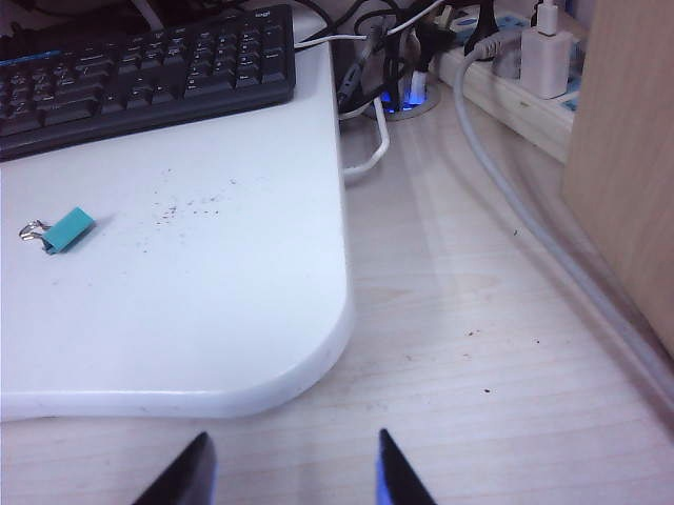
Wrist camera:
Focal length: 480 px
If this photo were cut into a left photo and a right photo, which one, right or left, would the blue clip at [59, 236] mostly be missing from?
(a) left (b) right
b

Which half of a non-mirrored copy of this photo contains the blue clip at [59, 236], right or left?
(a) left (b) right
a

